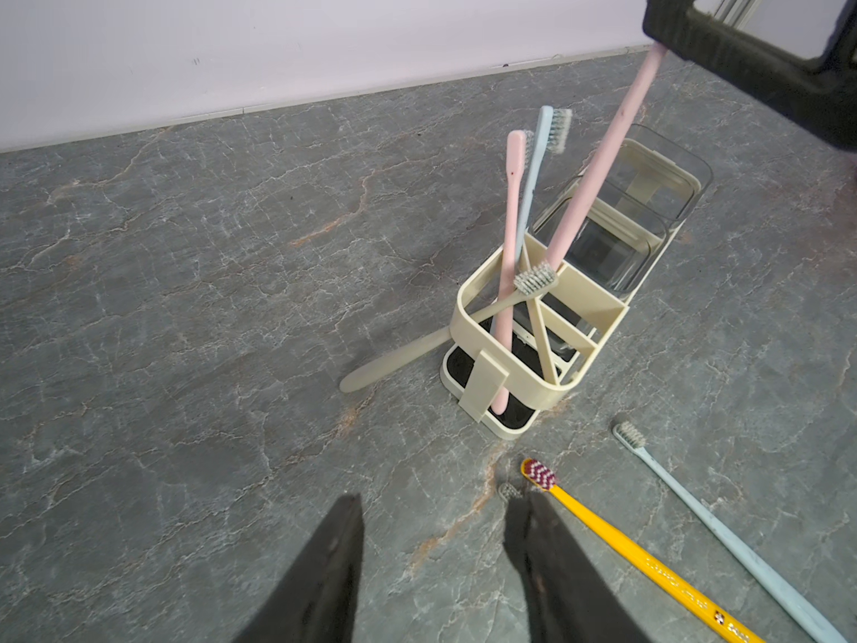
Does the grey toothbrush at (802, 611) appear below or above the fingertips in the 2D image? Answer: Below.
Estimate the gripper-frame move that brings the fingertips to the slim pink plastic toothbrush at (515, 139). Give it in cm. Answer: 4.4 right; 7.0 up; 15.5 forward
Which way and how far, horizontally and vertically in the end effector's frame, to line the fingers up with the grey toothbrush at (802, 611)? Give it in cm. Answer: 24.2 right; 19.2 down
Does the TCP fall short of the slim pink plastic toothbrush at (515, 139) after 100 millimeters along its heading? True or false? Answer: True.
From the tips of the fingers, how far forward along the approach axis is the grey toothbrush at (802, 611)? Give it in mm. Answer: 72
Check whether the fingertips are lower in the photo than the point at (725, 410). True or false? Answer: True.
